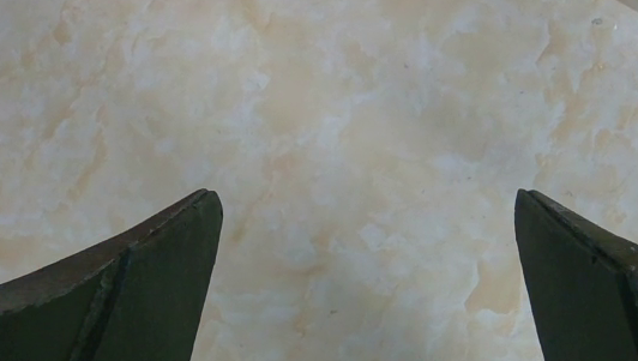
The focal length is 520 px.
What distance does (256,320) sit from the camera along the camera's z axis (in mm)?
351

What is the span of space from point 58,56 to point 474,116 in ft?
1.06

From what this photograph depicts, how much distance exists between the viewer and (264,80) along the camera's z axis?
355 millimetres

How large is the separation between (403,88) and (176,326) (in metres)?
0.23

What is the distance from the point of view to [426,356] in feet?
1.02

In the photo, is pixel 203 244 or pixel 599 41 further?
pixel 599 41

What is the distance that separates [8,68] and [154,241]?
404 mm

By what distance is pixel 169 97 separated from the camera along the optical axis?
38.1cm

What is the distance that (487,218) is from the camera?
0.30 m

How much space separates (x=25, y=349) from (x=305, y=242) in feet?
0.89

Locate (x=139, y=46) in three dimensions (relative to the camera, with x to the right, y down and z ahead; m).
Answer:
(-0.133, -0.101, 0.392)

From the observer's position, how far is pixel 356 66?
1.090 ft

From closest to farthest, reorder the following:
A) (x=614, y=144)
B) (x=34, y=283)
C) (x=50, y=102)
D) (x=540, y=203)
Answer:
1. (x=34, y=283)
2. (x=540, y=203)
3. (x=614, y=144)
4. (x=50, y=102)

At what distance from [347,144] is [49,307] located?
0.869 ft

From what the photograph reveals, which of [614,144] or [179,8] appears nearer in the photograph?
[614,144]

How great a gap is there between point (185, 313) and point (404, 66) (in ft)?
0.77

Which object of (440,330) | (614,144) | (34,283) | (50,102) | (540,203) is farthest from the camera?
(50,102)

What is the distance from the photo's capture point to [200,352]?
365 mm

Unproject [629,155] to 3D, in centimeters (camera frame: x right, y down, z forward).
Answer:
(17.4, -1.4, 27.5)

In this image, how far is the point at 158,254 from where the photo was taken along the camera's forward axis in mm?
112

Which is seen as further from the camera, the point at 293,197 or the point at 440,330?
the point at 293,197

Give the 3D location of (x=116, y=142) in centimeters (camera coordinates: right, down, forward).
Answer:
(-14.8, -2.9, 39.6)

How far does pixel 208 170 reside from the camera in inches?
14.47
